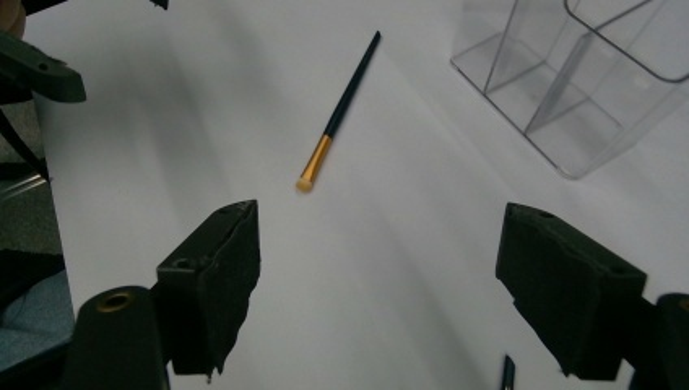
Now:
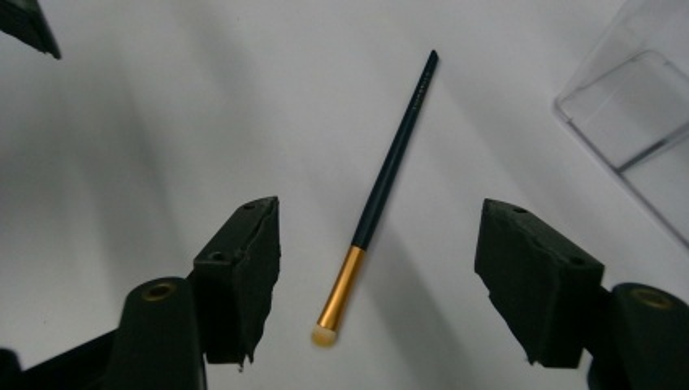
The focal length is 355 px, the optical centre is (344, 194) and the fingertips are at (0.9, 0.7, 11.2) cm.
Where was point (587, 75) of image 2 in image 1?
[469, 42]
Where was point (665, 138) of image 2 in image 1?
[512, 76]
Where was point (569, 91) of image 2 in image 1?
[458, 52]
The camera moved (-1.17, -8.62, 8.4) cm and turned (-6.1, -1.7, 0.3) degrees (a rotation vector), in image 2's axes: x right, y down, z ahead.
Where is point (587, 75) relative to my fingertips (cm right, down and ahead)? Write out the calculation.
In image 1: (469, 42)
Lens distortion: small
With the camera's turn undone = (469, 42) rotated by (6.1, 1.7, -0.3) degrees = (487, -8)
Disparity in x = 487 - 587 = -100 px
Pixels from centre = 487 - 344 = 143 px
Depth = (focal length * move right - pixels from centre * move ahead) / disparity = (355 * (-1.17) - 143 * 8.4) / (-100) = (-415.35 - 1201.2) / (-100) = -1616.55 / (-100) = 16.2 cm
Right of the camera = (x - centre x) * depth / focal length = (587 - 344) * 16.2 / 355 = 11.1 cm
Down from the camera = (y - centre y) * depth / focal length = (75 - 194) * 16.2 / 355 = -5.4 cm
Offset = (right, down, depth) - fingertips = (11.1, -5.4, 16.2) - (0.9, 0.7, 11.2) = (10.2, -6.1, 5.0) cm
Between the fingers? no
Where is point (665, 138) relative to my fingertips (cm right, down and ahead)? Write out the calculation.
In image 1: (512, 76)
Lens distortion: small
With the camera's turn undone = (512, 76) rotated by (6.1, 1.7, -0.3) degrees = (532, 29)
Disparity in x = 532 - 665 = -133 px
Pixels from centre = 532 - 344 = 188 px
Depth = (focal length * move right - pixels from centre * move ahead) / disparity = (355 * (-1.17) - 188 * 8.4) / (-133) = (-415.35 - 1579.2) / (-133) = -1994.55 / (-133) = 15.0 cm
Right of the camera = (x - centre x) * depth / focal length = (665 - 344) * 15.0 / 355 = 13.6 cm
Down from the camera = (y - centre y) * depth / focal length = (138 - 194) * 15.0 / 355 = -2.4 cm
Offset = (right, down, depth) - fingertips = (13.6, -2.4, 15.0) - (0.9, 0.7, 11.2) = (12.7, -3.1, 3.8) cm
Between the fingers? no
